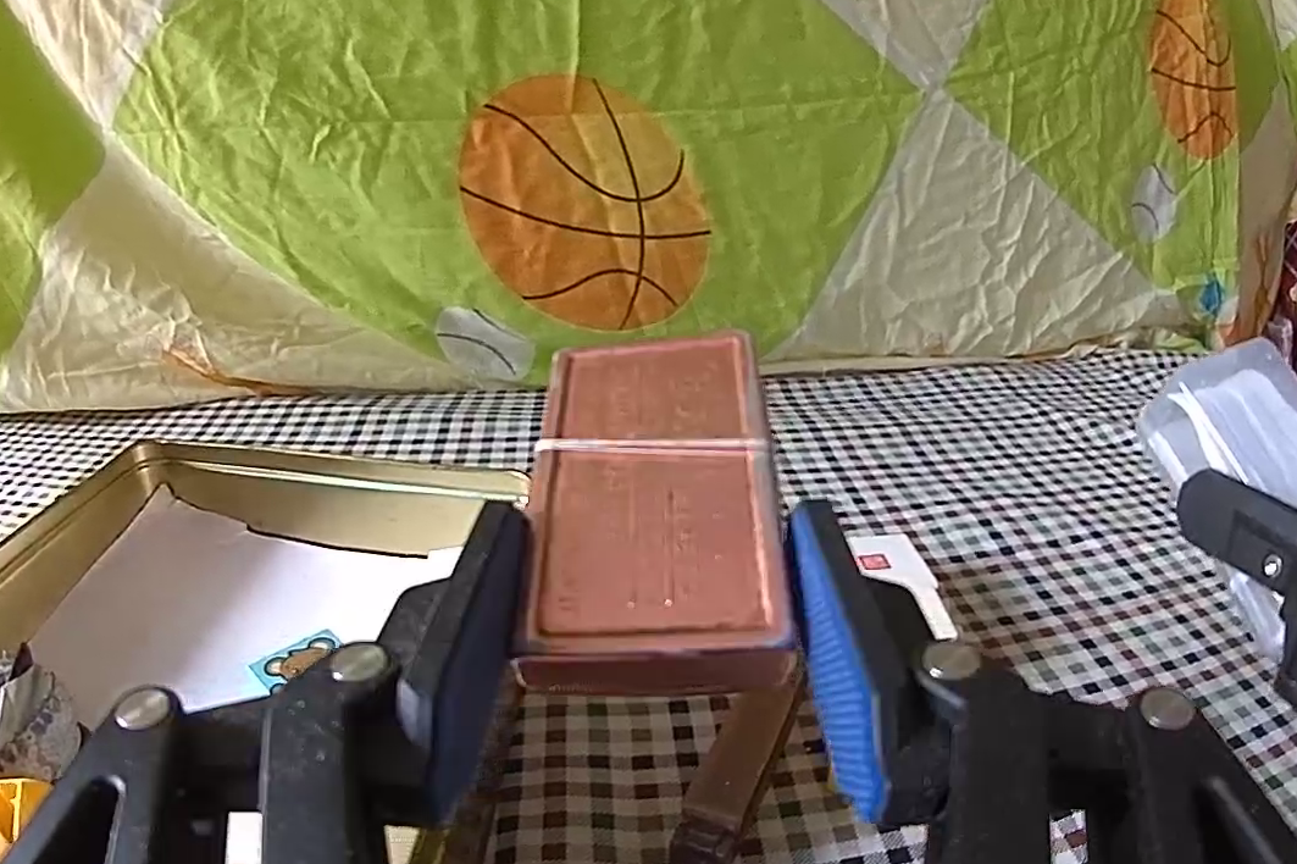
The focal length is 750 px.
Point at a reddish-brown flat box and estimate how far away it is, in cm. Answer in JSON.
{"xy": [659, 496], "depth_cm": 12.0}
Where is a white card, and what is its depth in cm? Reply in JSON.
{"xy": [890, 558], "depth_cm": 26.9}
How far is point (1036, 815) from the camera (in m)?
0.050
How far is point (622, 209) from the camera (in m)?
0.447
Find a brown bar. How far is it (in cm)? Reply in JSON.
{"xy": [738, 766], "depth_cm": 17.3}
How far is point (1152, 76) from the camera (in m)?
0.503
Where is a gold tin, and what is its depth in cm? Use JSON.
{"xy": [104, 472], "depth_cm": 25.7}
